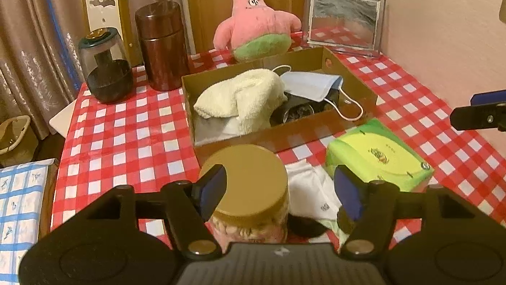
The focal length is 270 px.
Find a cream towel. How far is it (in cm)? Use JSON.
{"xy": [249, 96], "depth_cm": 43.7}
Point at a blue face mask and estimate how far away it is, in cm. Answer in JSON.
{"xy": [309, 85], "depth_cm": 50.0}
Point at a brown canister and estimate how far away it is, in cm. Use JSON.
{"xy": [159, 21], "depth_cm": 51.3}
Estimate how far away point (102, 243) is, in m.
0.05
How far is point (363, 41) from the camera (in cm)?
69.6
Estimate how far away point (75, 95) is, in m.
1.36
